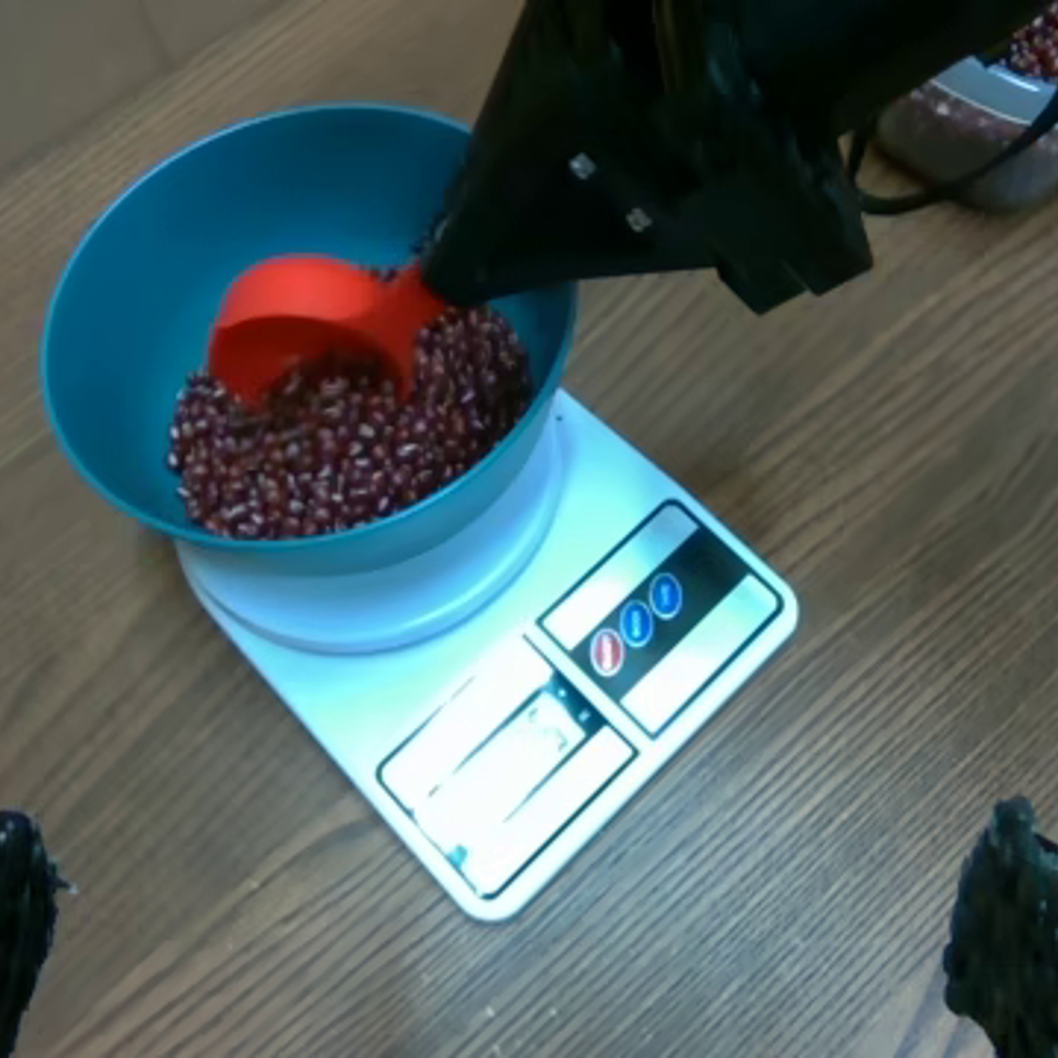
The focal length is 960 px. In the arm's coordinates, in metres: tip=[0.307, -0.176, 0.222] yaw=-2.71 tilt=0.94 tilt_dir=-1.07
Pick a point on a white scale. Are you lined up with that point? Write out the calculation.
White scale: at (504, 674)
Where the gripper would land if lowered straight down: (582, 980)
Error right in the picture ≈ -0.024 m
Error up in the picture ≈ 0.092 m
Picture right, in the arm's axes = (cos(yaw), sin(yaw)) = (cos(-2.71), sin(-2.71)) = (-0.908, -0.418)
Picture up, in the arm's axes = (-sin(yaw), cos(yaw)) = (0.418, -0.908)
Move = error right · picture right + error up · picture up = -0.024 · (-0.908, -0.418) + 0.092 · (0.418, -0.908) = (0.060, -0.074) m
Target = tip + move = (0.307, -0.176) + (0.060, -0.074) = (0.367, -0.250) m
Length of the move = √(0.060² + (-0.074)²) = 0.095 m
Lined up (within 0.02 m)? 0.095 ≥ 0.02, so no
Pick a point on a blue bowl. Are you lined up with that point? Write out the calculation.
Blue bowl: at (321, 177)
Where the gripper would land if lowered straight down: (582, 980)
Error right in the picture ≈ -0.086 m
Error up in the picture ≈ 0.259 m
Picture right, in the arm's axes = (cos(yaw), sin(yaw)) = (cos(-2.71), sin(-2.71)) = (-0.908, -0.418)
Picture up, in the arm's axes = (-sin(yaw), cos(yaw)) = (0.418, -0.908)
Move = error right · picture right + error up · picture up = -0.086 · (-0.908, -0.418) + 0.259 · (0.418, -0.908) = (0.186, -0.199) m
Target = tip + move = (0.307, -0.176) + (0.186, -0.199) = (0.493, -0.375) m
Length of the move = √(0.186² + (-0.199)²) = 0.272 m
Lined up (within 0.02 m)? 0.272 ≥ 0.02, so no
